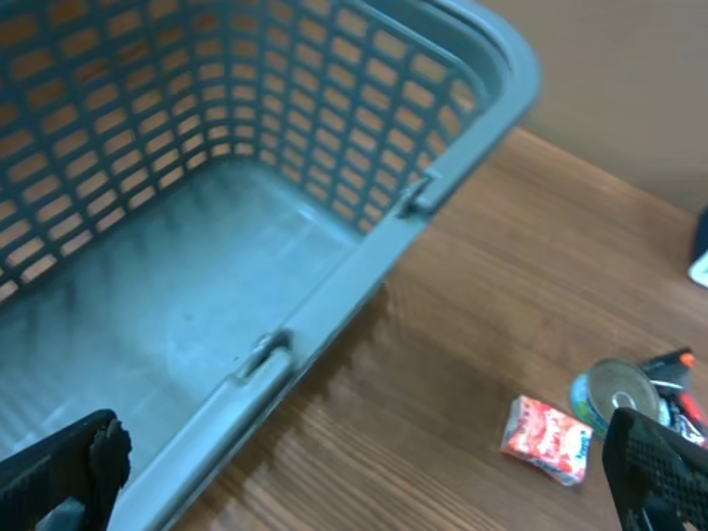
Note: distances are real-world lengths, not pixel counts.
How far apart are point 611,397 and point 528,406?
0.292 ft

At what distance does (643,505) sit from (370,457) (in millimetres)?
364

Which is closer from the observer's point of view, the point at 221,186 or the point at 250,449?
the point at 250,449

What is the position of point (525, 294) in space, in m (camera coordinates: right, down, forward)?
(0.195, 0.033, 0.538)

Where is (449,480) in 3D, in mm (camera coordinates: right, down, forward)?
(85, 190, 420)

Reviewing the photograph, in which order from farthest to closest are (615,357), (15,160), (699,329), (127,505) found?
1. (699,329)
2. (615,357)
3. (15,160)
4. (127,505)

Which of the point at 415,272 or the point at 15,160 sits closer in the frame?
the point at 15,160

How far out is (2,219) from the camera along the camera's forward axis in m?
0.361

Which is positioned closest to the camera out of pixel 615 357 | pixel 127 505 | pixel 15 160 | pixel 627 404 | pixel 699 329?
pixel 127 505

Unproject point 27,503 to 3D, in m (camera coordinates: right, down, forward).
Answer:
(-0.048, 0.035, 0.071)

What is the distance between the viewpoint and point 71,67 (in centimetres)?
33.9

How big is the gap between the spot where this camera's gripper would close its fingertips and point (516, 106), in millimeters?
220

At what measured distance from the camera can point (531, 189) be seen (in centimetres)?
63.1

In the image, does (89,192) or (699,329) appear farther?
(699,329)

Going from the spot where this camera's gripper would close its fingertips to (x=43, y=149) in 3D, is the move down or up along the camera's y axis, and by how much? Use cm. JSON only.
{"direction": "up", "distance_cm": 11.9}

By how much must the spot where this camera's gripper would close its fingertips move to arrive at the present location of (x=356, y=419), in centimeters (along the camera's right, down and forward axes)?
(0.1, 10.7, 34.1)

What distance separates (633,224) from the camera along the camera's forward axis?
2.045 ft

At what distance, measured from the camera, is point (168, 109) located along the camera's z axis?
16.97 inches

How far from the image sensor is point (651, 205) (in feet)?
2.125

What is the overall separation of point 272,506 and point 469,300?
11.18 inches

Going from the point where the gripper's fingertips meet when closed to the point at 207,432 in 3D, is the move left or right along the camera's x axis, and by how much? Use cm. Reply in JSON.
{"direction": "left", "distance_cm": 4.8}

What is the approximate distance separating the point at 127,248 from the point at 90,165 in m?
0.089

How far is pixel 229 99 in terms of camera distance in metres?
0.466

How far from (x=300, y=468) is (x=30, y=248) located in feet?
0.949

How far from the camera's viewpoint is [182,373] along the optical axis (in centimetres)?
40.9

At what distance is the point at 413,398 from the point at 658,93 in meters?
0.487

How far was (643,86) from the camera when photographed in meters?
0.584
